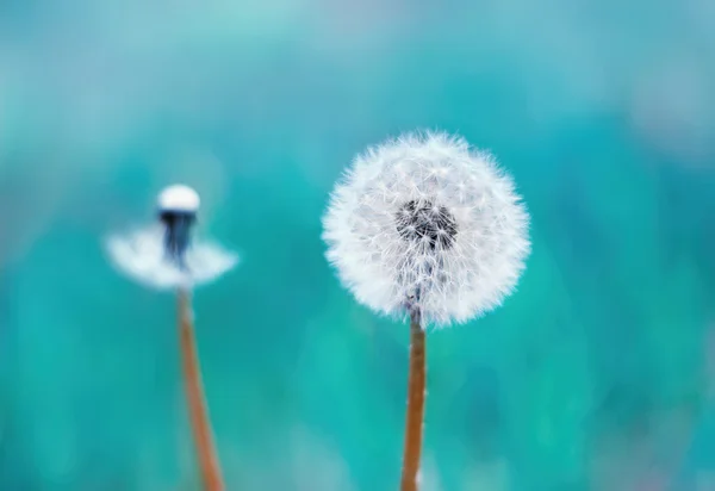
Which of the two, point (x=248, y=229) or the dandelion flower center at pixel (x=427, y=224), is further from the camera?
point (x=248, y=229)
Does the white fluffy seed head at pixel (x=428, y=229) sit beyond the 100 mm mark from the camera?
yes
how far the dandelion flower center at pixel (x=427, y=224) from the white fluffy seed head at pixel (x=428, y=229)
around 1 mm
Please verify whether the lens is less than 160 mm from point (x=547, y=216).
no
the camera and point (x=591, y=310) more than 630 mm apart?
no
I need the actual distance from point (x=248, y=229) to point (x=74, y=20), not the on-screen one.
around 80 mm
is point (x=74, y=20) further away than 500 mm from cam
no
